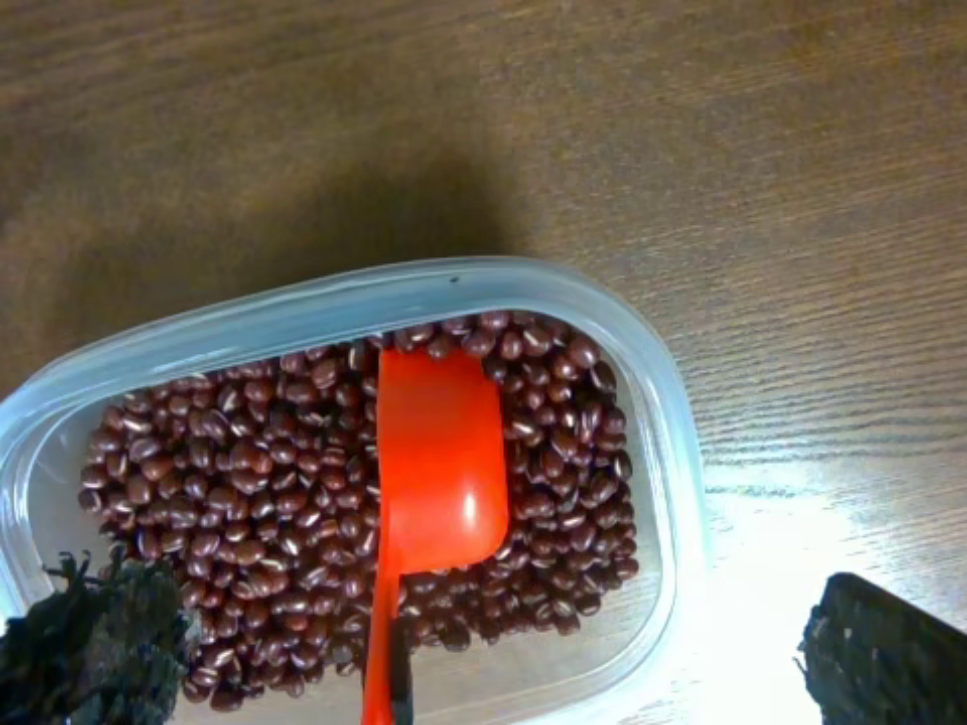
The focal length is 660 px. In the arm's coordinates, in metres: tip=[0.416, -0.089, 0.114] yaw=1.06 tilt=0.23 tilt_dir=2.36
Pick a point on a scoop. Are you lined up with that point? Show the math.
Scoop: pixel (442, 470)
Spot straight below the gripper: (491, 462)
Offset right in the image ≈ -0.011 m
Offset up in the image ≈ -0.001 m
Image right, in the arm's axes = (cos(yaw), sin(yaw)) = (cos(1.06), sin(1.06)) = (0.489, 0.872)
Image up, in the arm's axes = (-sin(yaw), cos(yaw)) = (-0.872, 0.489)
Move = offset right * image right + offset up * image up = -0.011 * (0.489, 0.872) + (-0.001) * (-0.872, 0.489) = (-0.005, -0.010) m
New position = tip + move = (0.416, -0.089) + (-0.005, -0.010) = (0.411, -0.099) m
Distance to move = sqrt((-0.005)^2 + (-0.010)^2) = 0.011 m
Lined up (within 0.02 m)? 0.011 < 0.02, so yes
